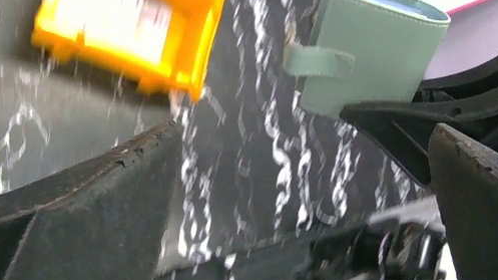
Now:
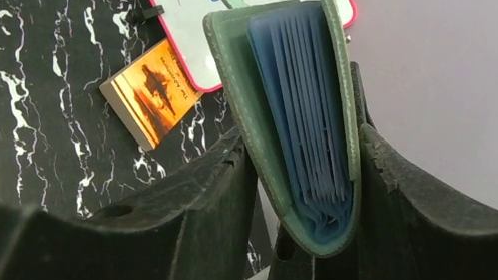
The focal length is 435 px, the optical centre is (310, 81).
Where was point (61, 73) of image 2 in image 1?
[287, 2]
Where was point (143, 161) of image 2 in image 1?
hidden
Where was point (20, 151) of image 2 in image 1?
[259, 57]
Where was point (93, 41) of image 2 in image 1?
out of view
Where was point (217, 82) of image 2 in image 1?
hidden
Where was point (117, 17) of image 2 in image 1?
out of view
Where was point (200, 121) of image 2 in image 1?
hidden
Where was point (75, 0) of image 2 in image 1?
out of view
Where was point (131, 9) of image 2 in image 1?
out of view
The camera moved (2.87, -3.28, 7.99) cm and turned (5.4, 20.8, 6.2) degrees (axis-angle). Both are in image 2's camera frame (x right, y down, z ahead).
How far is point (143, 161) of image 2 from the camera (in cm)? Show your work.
In image 1: hidden, so can't triangulate
Depth ≈ 58.2 cm
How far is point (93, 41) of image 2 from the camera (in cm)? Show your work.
In image 1: out of view, so can't triangulate
Depth ≈ 56.9 cm
